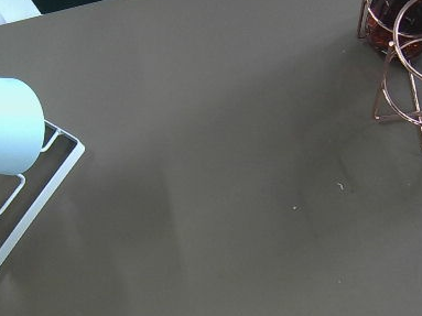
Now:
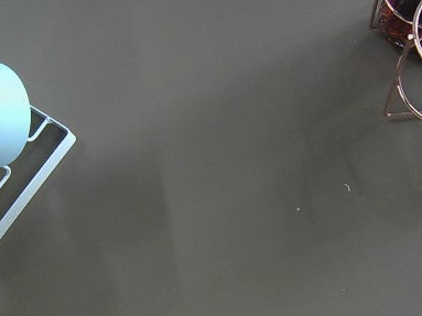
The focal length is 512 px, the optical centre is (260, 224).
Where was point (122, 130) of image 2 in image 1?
[128, 139]
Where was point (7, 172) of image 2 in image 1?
[21, 180]
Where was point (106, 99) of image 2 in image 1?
[112, 111]
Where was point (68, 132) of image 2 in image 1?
[78, 142]
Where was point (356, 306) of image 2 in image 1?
[351, 297]
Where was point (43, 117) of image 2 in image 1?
[54, 129]
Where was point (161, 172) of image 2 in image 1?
[165, 177]
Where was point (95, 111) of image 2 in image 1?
[102, 122]
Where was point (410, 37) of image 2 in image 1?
[391, 44]
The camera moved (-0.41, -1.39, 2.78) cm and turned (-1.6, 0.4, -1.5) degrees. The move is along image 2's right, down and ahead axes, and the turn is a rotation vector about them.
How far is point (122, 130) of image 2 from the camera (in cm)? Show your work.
Match in image 1: (128, 139)
Lens distortion: small
Corrected for the turn = (128, 139) rotated by (1.6, -0.4, 1.5) degrees = (126, 121)
Disparity in y = 121 − 130 = -9 px, too small to triangulate
Estimated depth ≈ 45.9 cm
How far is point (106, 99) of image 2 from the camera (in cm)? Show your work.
Match in image 1: (112, 111)
Lens distortion: small
Corrected for the turn = (112, 111) rotated by (1.6, -0.4, 1.5) degrees = (110, 92)
Disparity in y = 92 − 99 = -7 px, too small to triangulate
Estimated depth ≈ 46.8 cm
